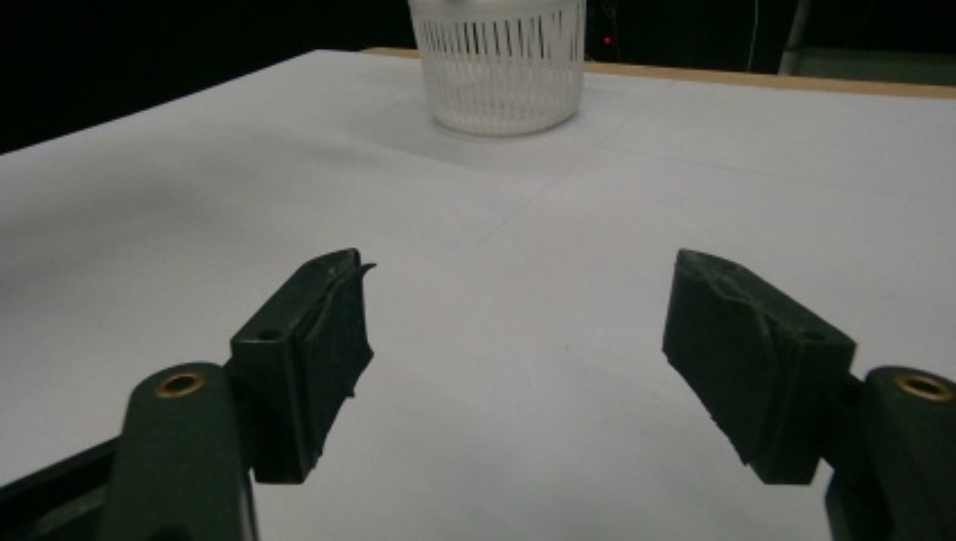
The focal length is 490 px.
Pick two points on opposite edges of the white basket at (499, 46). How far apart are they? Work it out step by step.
True span ≈ 11.5 cm
Opposite edges: (425, 67), (582, 67)
Span in pixels = 582 - 425 = 157 px
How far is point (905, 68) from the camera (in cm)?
129.7
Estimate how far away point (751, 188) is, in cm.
26.8
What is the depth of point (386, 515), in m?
0.148
